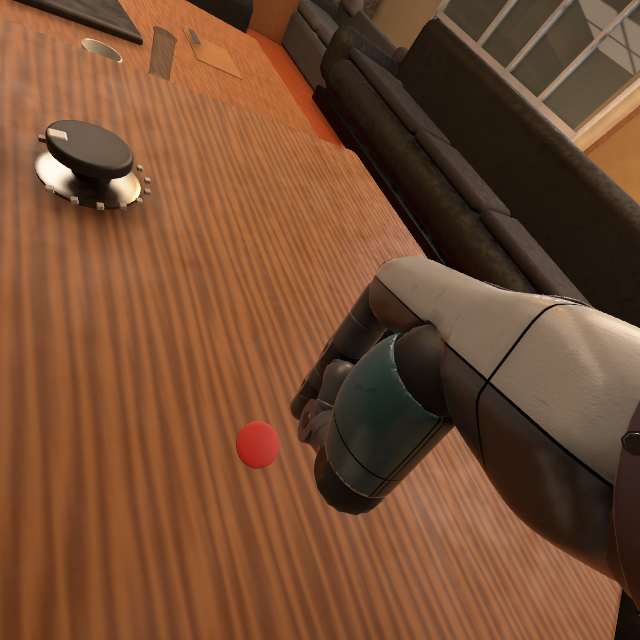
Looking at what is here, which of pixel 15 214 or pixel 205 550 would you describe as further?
pixel 15 214

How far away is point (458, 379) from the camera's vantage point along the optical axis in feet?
0.260

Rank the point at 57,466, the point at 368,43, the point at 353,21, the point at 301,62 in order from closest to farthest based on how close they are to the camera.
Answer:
the point at 57,466 < the point at 368,43 < the point at 301,62 < the point at 353,21

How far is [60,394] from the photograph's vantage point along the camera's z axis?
218 millimetres

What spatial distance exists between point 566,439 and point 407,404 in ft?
0.133

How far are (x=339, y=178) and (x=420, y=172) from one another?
2.151 m

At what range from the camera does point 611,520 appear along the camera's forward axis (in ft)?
0.177

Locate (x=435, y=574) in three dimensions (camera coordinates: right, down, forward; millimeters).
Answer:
(111, 244, 293)

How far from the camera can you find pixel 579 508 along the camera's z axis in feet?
0.185

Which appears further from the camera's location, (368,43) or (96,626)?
(368,43)

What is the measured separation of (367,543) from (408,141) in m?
2.966

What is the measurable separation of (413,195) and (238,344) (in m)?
2.594

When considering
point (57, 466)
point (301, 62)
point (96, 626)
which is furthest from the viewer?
point (301, 62)

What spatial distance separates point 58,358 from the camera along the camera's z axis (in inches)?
8.99

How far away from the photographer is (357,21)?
388.7 cm

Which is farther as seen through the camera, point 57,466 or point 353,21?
point 353,21

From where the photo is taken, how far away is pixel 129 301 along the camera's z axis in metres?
0.280

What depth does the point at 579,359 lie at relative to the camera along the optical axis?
0.062 m

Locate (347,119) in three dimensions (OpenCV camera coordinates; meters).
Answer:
(0.276, -2.010, 3.064)

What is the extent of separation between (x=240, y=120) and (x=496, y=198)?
2.723m

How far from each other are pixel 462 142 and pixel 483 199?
42.54 inches

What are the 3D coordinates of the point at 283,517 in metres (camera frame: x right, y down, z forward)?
(-0.030, 0.162, 0.251)

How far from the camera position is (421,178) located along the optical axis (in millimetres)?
2466
